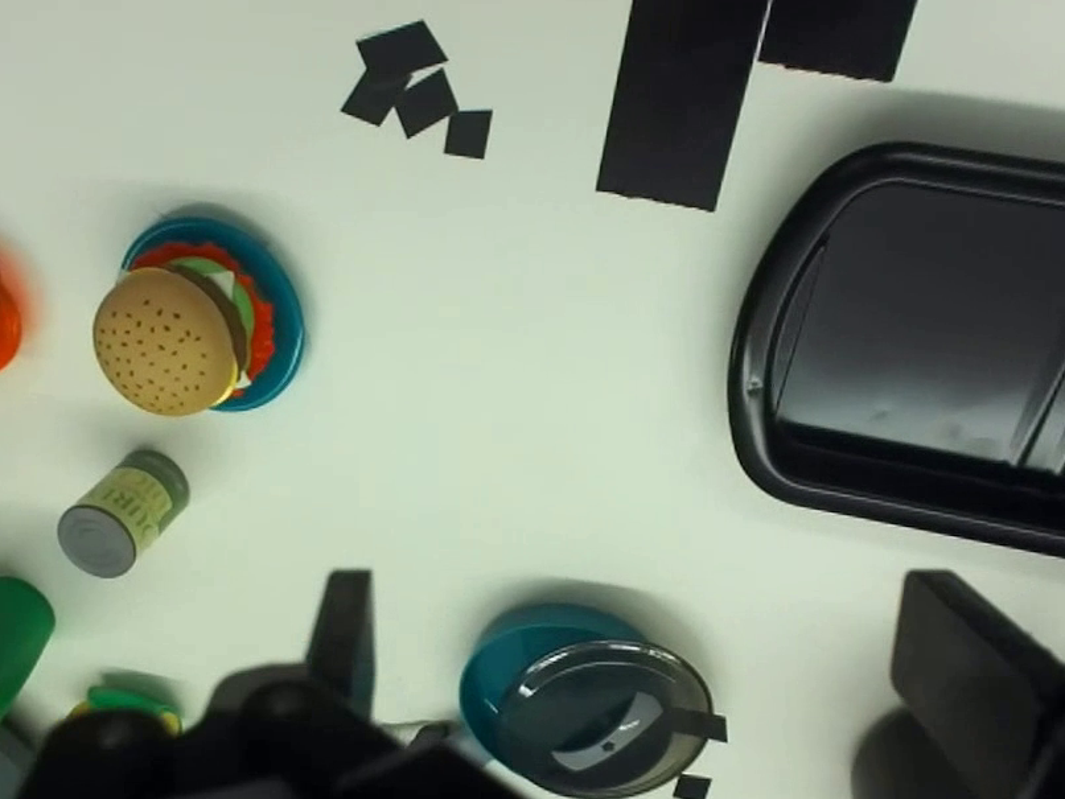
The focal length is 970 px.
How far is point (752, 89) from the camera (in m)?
0.377
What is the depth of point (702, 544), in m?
0.479
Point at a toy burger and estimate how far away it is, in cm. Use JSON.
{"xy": [201, 314], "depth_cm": 42.3}
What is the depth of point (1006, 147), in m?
0.365
